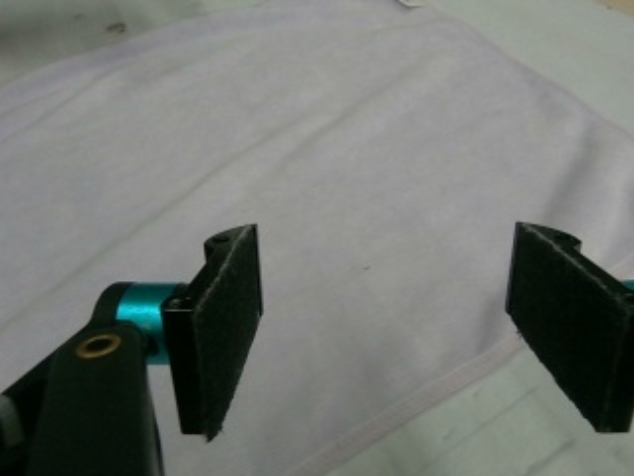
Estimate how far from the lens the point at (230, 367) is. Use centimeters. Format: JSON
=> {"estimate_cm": 8.4}
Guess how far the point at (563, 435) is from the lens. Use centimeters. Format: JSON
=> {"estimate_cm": 14.2}
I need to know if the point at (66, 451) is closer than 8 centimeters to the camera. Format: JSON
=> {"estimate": true}
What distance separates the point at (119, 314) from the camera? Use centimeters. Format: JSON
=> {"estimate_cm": 7.8}
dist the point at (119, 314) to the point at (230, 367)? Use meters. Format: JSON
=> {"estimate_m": 0.022}
